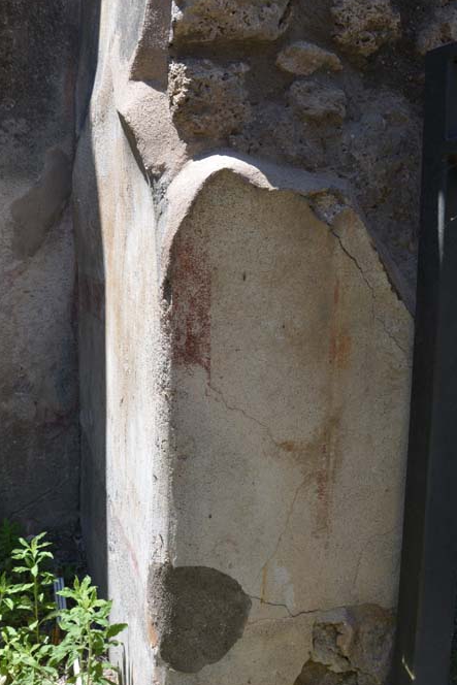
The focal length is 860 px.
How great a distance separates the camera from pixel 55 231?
296 centimetres

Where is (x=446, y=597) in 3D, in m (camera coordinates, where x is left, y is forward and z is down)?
(-0.47, 1.87, 0.56)

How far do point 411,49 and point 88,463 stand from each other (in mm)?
1702

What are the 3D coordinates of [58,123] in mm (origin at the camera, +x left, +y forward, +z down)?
(569, 2920, -735)

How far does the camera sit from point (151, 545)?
189 centimetres

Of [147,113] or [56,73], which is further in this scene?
[56,73]

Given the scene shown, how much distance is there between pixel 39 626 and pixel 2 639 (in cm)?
11

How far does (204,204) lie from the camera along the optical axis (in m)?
1.68

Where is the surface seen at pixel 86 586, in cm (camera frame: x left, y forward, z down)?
(37, 227, 63)

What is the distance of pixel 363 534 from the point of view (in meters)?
1.90

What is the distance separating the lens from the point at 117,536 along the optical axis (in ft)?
7.73

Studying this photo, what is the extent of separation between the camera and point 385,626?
195 centimetres

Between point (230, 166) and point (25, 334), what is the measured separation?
152 cm

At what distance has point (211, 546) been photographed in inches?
71.5

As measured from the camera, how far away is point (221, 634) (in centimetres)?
184

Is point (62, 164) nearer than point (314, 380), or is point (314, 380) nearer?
point (314, 380)

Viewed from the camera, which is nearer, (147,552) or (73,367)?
(147,552)

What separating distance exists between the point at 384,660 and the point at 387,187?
106cm

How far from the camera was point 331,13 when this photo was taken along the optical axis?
1.77m

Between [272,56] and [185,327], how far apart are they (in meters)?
0.59

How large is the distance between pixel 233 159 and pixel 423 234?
0.45m
